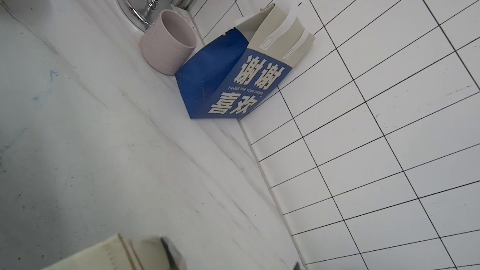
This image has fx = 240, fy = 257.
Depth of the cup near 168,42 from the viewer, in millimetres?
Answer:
Roughly 488 millimetres.
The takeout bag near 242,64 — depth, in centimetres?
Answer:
Roughly 46.9 centimetres.
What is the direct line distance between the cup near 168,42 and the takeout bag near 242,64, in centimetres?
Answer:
Roughly 15.9 centimetres.
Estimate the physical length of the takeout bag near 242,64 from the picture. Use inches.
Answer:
Roughly 11.3 inches.
